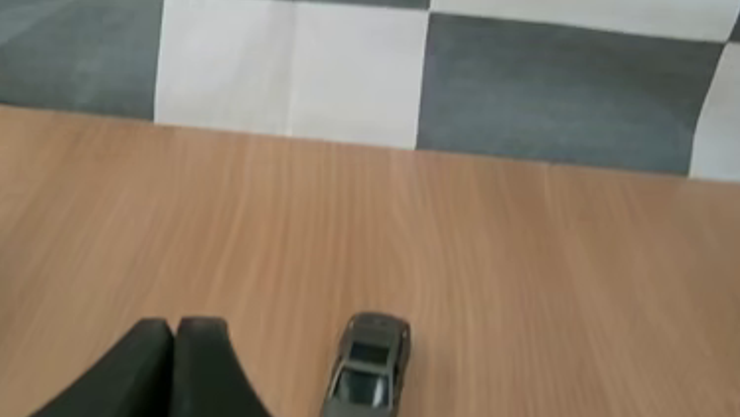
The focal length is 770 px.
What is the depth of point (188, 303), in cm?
32.9
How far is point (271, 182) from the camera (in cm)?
41.2
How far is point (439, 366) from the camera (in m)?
0.30
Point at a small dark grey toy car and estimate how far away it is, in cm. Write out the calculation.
Position in the image: (368, 376)
Endpoints: (330, 382), (400, 396)
Span in the image = sqrt((400 - 330)**2 + (396 - 382)**2) = 71 px
Physical span ~ 2.5 cm
Distance from the camera = focal length * physical span / span in the image = 770 * 2.5 / 71 = 27.1 cm
